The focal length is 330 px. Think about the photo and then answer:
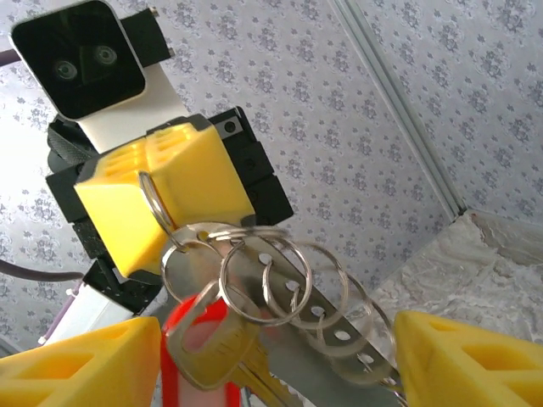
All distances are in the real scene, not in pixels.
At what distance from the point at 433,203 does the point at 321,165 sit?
1.126 ft

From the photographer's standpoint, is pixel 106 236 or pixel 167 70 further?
pixel 167 70

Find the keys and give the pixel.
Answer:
(204, 342)

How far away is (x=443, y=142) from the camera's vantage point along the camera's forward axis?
77.9cm

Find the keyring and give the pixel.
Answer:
(293,284)

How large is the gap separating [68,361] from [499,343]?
94mm

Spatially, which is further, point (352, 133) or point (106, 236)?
point (352, 133)

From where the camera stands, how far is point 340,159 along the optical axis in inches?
31.44

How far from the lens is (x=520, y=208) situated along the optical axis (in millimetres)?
704

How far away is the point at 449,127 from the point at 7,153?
2.965ft

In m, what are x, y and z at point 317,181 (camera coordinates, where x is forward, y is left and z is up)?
(0.794, -0.108, 0.053)

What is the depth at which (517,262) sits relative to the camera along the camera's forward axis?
0.637m

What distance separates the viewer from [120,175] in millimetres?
99

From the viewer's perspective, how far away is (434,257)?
784 mm

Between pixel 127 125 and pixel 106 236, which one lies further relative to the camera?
pixel 127 125

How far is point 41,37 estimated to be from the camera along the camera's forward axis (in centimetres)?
13.5

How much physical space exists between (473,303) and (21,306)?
91.0 centimetres

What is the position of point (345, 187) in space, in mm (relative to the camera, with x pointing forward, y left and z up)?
(816, -180, 40)

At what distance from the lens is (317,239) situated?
823 mm
